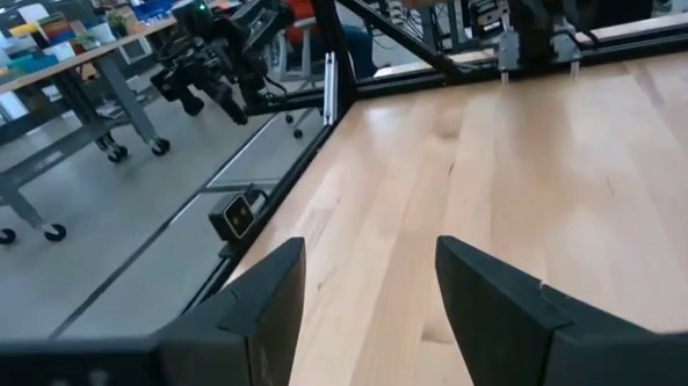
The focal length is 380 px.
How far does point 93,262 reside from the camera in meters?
2.44

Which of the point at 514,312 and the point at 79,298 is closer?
the point at 514,312

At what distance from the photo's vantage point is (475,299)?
0.09m

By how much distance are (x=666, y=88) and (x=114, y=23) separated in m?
4.09

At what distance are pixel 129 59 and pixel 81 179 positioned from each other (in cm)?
138.0

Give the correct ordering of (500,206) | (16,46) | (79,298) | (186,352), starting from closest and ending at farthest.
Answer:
(186,352) → (500,206) → (79,298) → (16,46)

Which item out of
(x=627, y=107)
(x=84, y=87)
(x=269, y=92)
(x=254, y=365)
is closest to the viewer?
(x=254, y=365)

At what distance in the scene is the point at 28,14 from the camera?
3.12 meters

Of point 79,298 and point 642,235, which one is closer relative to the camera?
point 642,235

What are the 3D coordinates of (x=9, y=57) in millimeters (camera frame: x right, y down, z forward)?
(-2566, -1043, 2859)

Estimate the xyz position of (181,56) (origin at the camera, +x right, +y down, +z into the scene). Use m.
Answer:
(-0.322, -0.271, 0.742)

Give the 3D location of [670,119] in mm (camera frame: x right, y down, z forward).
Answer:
(393, -88, 452)

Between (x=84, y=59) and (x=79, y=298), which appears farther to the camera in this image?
(x=84, y=59)

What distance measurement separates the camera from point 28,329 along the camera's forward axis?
79.97 inches

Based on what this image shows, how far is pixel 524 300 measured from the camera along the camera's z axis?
7.0 centimetres

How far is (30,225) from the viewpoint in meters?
3.01

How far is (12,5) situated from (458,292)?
4845 millimetres

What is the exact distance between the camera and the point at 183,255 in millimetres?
2212

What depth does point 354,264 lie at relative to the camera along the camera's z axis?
1.327ft

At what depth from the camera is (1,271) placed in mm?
2712

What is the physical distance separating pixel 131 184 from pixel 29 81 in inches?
42.38

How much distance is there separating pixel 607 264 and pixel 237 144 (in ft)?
11.30

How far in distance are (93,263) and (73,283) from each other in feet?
0.55
